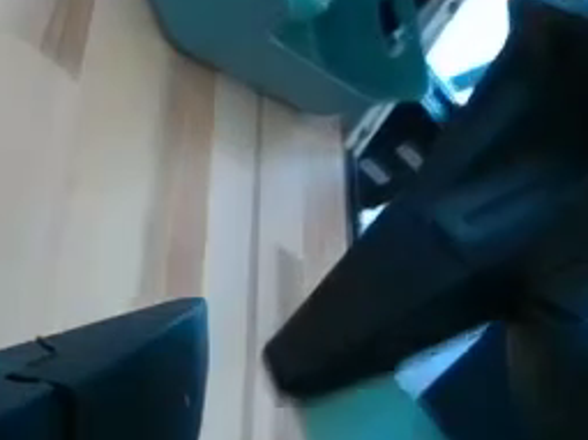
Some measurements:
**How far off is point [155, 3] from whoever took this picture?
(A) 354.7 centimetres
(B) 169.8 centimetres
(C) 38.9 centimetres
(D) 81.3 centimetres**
C

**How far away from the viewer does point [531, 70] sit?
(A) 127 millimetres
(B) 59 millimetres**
A

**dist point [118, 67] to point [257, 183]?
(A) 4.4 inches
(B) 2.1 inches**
A

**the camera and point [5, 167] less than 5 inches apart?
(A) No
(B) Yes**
A

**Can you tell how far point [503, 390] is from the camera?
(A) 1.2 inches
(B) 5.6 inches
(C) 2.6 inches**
B

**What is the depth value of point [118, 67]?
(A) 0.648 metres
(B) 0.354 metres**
B

